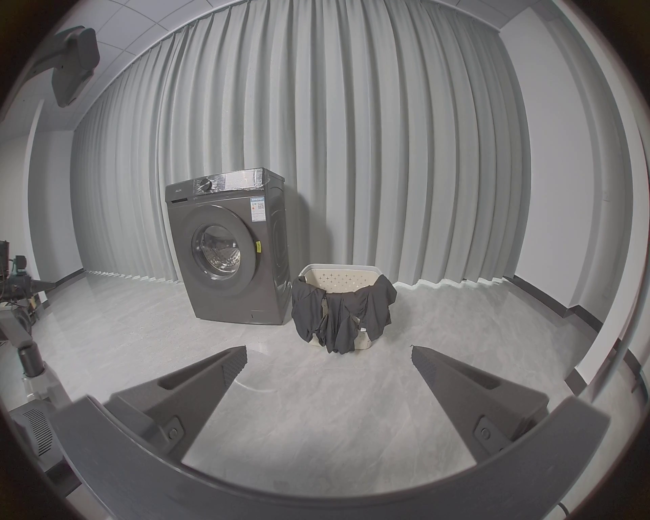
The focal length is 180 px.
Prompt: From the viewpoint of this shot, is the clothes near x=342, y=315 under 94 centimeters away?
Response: Yes.

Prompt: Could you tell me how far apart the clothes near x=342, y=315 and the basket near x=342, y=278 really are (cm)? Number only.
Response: 29

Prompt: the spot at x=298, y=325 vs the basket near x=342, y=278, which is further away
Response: basket near x=342, y=278

